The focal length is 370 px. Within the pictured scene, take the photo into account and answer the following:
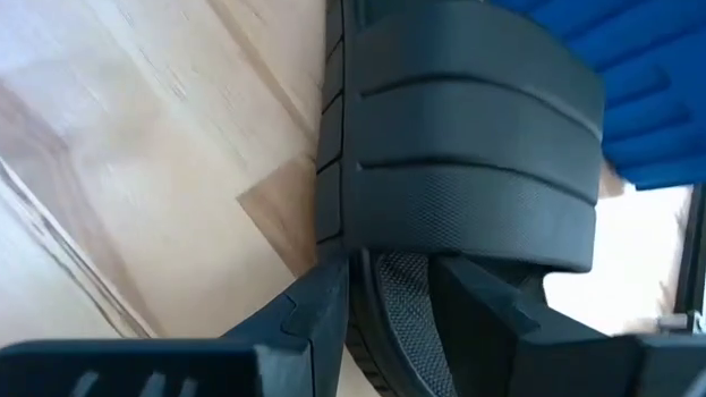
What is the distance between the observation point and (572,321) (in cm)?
6.3

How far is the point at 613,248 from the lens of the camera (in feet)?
0.922

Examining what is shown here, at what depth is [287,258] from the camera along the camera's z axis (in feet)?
0.445

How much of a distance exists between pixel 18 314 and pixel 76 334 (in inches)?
0.53

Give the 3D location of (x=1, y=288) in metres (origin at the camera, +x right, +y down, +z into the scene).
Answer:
(-0.088, 0.022, 0.092)

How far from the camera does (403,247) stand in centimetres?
10.4

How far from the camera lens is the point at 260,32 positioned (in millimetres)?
150

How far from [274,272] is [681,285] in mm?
380

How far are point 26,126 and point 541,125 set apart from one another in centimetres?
15.5

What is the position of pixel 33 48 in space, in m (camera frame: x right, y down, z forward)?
(-0.092, -0.043, 0.107)

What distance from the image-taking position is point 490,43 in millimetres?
118

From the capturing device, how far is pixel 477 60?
0.381 ft

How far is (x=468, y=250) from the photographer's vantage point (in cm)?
10.3

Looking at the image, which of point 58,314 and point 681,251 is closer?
point 58,314

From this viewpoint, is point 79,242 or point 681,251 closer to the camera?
point 79,242

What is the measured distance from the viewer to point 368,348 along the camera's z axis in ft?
0.359

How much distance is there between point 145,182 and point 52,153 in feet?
0.079

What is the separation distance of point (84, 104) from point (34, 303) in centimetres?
5.7

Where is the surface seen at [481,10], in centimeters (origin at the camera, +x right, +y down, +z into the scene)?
(4.2, -6.1, 11.9)

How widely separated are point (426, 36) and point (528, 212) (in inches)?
2.53

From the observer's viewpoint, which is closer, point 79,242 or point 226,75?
point 79,242

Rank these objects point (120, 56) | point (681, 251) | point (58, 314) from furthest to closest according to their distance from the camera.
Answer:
point (681, 251) > point (120, 56) > point (58, 314)

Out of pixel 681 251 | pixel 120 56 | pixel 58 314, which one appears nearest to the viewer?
pixel 58 314
